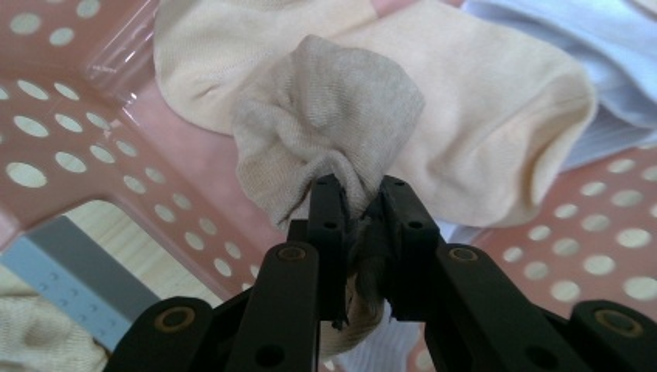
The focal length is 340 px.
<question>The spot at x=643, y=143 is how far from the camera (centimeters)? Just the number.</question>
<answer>14.5</answer>
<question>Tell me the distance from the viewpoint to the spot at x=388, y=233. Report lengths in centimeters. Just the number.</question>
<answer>8.9</answer>
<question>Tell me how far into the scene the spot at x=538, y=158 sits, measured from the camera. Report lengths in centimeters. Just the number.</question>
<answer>14.0</answer>
